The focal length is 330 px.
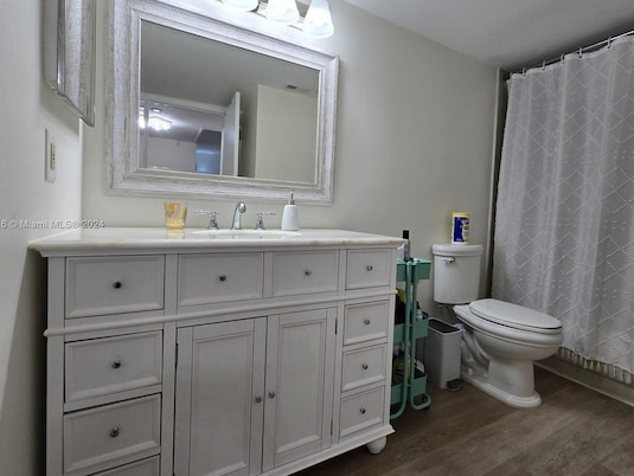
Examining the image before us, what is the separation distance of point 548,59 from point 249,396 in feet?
8.92

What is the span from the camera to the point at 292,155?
166cm

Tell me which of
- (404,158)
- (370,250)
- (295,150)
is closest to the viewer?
(370,250)

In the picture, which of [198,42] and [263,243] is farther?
[198,42]

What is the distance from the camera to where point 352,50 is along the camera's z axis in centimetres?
176

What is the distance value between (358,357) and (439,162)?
56.2 inches

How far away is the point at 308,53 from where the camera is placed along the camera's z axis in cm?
163

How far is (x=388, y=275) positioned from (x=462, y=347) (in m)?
1.17

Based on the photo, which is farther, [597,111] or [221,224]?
[597,111]

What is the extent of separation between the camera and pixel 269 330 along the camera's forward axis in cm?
115

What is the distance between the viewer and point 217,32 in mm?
1434

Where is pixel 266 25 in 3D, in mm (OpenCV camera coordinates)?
(-238, -1008, 1522)

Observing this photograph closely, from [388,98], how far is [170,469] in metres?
1.95

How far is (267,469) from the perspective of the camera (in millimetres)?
1193

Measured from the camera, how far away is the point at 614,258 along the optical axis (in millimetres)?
1763

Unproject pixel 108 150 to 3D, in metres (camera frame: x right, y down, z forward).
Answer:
(-0.81, -0.34, 1.30)

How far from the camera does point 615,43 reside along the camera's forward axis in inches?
67.1

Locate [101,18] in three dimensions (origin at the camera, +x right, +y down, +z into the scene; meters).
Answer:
(-0.81, -0.83, 1.24)

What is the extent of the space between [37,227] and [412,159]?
183 centimetres

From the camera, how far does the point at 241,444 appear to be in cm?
115

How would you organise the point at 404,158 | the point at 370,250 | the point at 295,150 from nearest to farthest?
the point at 370,250 → the point at 295,150 → the point at 404,158

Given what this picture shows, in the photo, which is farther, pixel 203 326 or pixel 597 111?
pixel 597 111

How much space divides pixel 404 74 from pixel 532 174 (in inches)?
43.8
